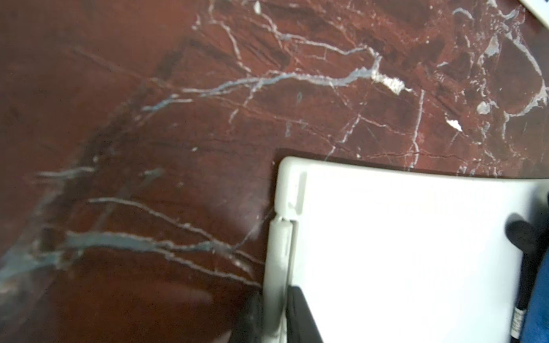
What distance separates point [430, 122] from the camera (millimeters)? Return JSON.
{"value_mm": 130}

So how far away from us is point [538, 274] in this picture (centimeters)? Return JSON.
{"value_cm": 19.2}

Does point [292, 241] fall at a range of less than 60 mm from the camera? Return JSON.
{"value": false}

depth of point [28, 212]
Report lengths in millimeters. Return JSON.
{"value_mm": 66}

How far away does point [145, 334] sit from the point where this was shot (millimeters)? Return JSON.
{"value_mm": 86}

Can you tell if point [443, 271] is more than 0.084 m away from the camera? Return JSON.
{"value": true}

